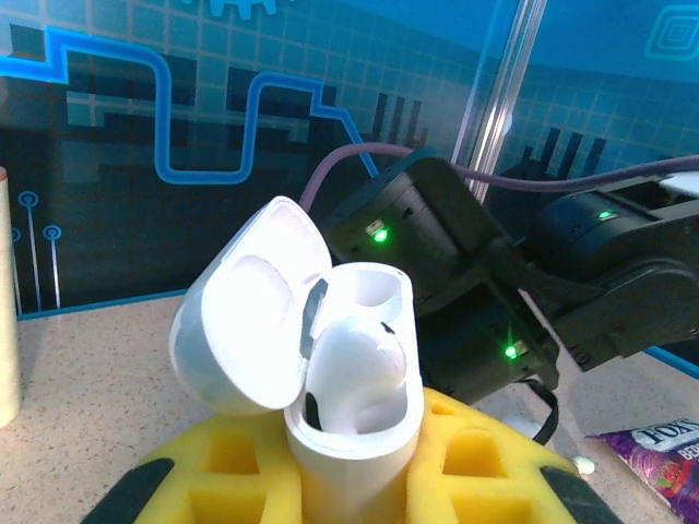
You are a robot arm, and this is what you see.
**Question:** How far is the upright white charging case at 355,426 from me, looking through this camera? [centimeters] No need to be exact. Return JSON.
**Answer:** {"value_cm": 6}

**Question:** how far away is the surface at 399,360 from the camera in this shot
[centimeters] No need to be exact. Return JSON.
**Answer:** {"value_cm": 6}

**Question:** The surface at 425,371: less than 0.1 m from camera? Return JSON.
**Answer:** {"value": false}

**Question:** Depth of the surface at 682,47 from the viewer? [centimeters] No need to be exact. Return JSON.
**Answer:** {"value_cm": 66}

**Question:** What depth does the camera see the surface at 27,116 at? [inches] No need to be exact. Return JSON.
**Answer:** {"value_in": 17}

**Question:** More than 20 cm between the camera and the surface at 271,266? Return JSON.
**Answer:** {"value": false}

